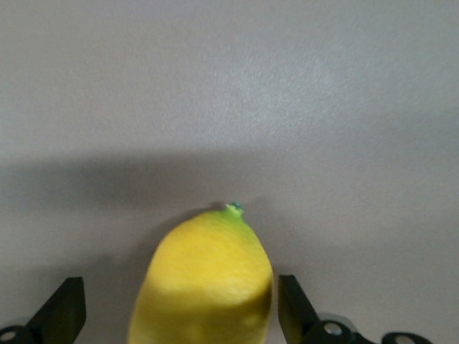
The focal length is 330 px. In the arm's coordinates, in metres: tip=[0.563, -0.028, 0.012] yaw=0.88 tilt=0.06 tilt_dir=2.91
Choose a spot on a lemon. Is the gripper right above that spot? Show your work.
Lemon: at (201, 288)
Going straight down, the gripper lands at: (181, 280)
Gap right in the picture ≈ 0.011 m
Gap up in the picture ≈ 0.009 m, after correcting for the viewing angle (in raw pixels, the point is below the landing spot)
Picture right, in the arm's axes = (cos(yaw), sin(yaw)) = (cos(0.88), sin(0.88)) = (0.637, 0.771)
Picture up, in the arm's axes = (-sin(yaw), cos(yaw)) = (-0.771, 0.637)
Move = gap right × picture right + gap up × picture up = 0.011 × (0.637, 0.771) + 0.009 × (-0.771, 0.637) = (0.000, 0.014) m
Goal = tip + move = (0.563, -0.028) + (0.000, 0.014) = (0.563, -0.014) m
Distance to move = √(0.000² + 0.014²) = 0.014 m
Lined up (within 0.02 m)? 0.014 < 0.02, so yes
